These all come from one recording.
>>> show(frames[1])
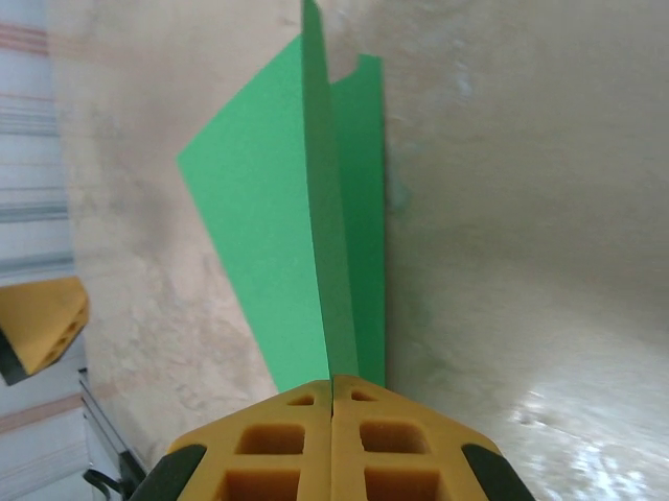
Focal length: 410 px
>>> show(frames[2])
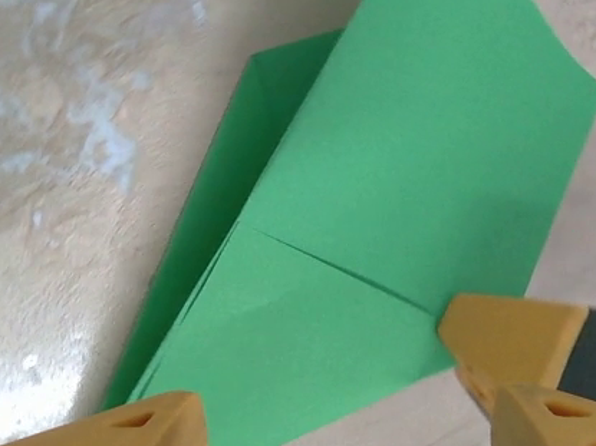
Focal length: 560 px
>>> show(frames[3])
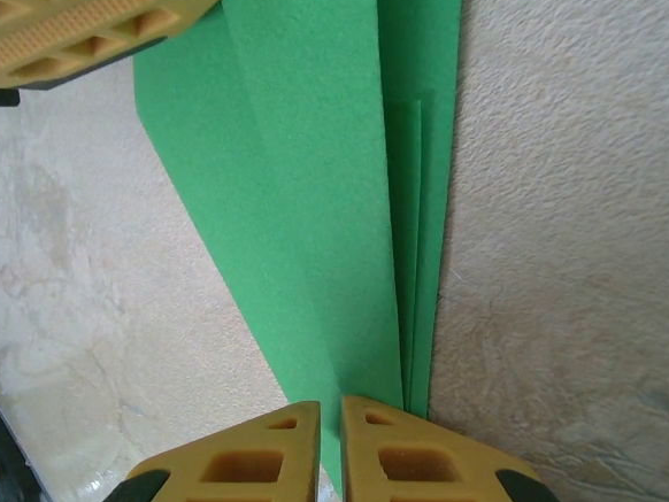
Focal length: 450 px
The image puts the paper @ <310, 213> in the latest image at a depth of 84 mm.
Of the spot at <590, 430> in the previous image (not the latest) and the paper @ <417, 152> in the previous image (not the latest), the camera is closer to the spot at <590, 430> in the previous image (not the latest).
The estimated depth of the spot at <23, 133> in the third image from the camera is 199 mm.
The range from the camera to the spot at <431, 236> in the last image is 74 mm.
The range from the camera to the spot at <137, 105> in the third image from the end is 319 mm.
